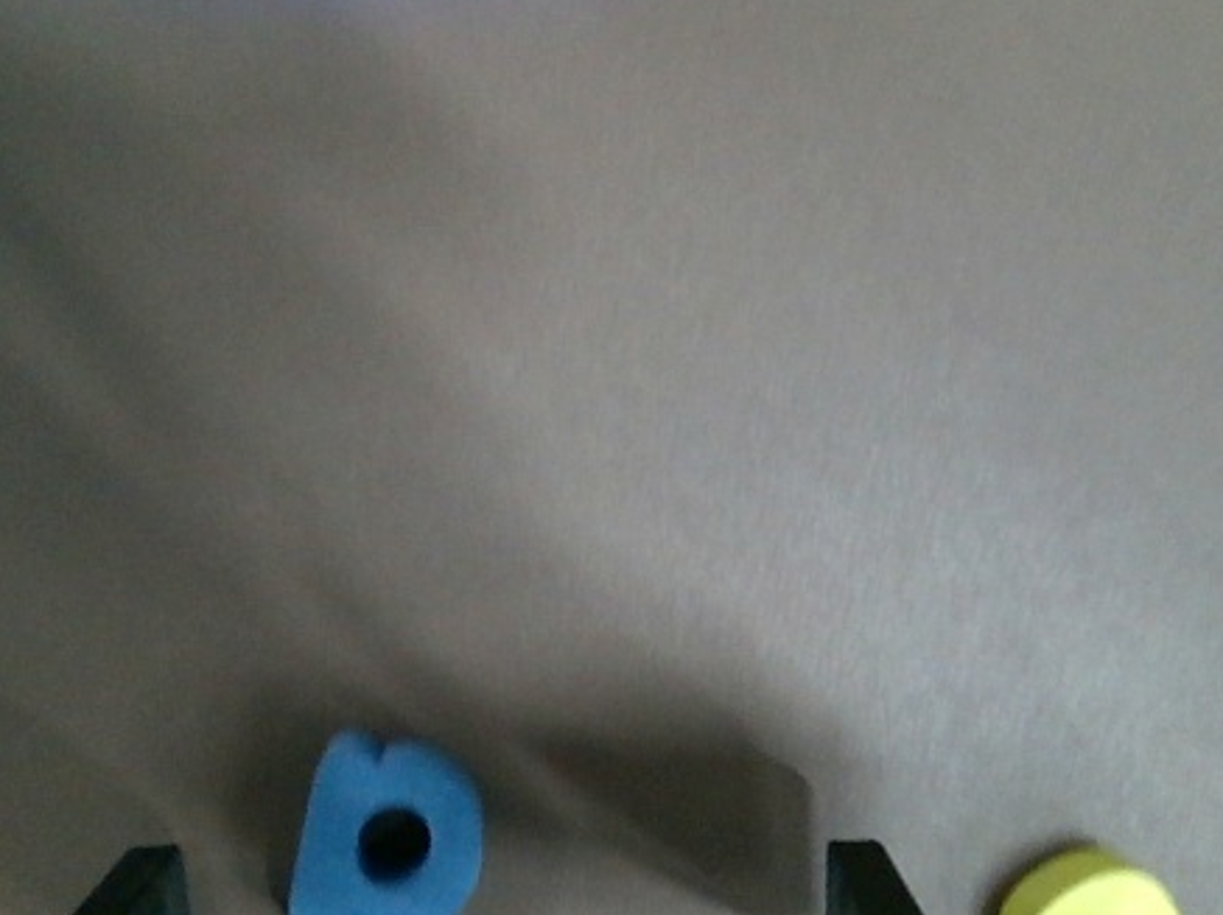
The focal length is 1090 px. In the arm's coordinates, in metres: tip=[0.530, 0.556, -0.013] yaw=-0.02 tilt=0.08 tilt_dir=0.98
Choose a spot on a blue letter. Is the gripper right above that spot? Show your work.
Blue letter: at (384, 863)
Spot straight below the gripper: (508, 857)
Gap right in the image ≈ -0.017 m
Gap up in the image ≈ 0.006 m
Image right, in the arm's axes = (cos(yaw), sin(yaw)) = (cos(-0.02), sin(-0.02)) = (1.000, -0.020)
Image up, in the arm's axes = (-sin(yaw), cos(yaw)) = (0.020, 1.000)
Move = gap right * image right + gap up * image up = -0.017 * (1.000, -0.020) + 0.006 * (0.020, 1.000) = (-0.017, 0.006) m
Goal = tip + move = (0.530, 0.556) + (-0.017, 0.006) = (0.513, 0.562) m
Distance to move = sqrt((-0.017)^2 + 0.006^2) = 0.018 m
Lined up (within 0.02 m)? 0.018 < 0.02, so yes
